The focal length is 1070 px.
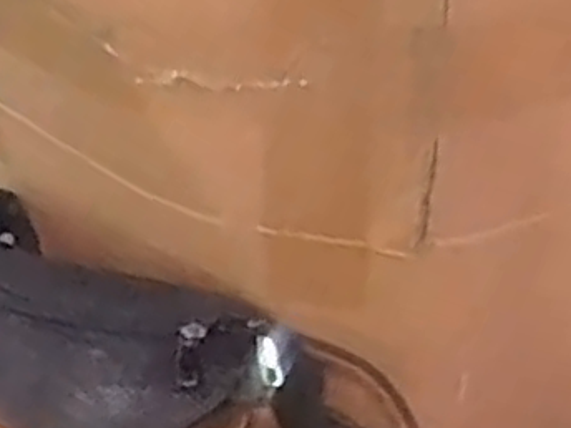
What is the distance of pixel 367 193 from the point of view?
0.52m

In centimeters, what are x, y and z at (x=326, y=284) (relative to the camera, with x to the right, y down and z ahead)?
(2.1, 3.6, 55.2)

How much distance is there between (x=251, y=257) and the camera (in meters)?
0.56

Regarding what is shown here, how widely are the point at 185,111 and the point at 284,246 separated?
87 millimetres

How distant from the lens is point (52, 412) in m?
0.58

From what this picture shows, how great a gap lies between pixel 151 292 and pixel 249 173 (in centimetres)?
8.6

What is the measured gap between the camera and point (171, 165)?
54.3cm

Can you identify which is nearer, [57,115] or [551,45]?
[551,45]

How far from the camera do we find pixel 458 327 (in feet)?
1.89

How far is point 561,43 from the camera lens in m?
0.48

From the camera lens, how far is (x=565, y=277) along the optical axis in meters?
0.58

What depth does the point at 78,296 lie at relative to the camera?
559 mm

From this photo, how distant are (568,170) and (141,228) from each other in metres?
0.23

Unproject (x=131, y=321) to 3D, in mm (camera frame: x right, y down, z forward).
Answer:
(-80, 56, 553)

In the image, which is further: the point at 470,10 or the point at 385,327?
the point at 385,327

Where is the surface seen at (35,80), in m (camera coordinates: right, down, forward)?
(-0.138, -0.074, 0.591)

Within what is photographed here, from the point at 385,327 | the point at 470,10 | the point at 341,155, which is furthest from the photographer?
the point at 385,327

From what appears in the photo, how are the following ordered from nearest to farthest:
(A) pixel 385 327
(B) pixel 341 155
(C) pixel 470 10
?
(C) pixel 470 10 < (B) pixel 341 155 < (A) pixel 385 327

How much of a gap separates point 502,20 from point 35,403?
31.9cm

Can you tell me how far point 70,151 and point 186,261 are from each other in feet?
0.31

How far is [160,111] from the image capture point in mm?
522

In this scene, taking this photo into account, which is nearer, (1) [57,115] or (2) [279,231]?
(2) [279,231]

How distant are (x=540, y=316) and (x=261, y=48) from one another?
232mm
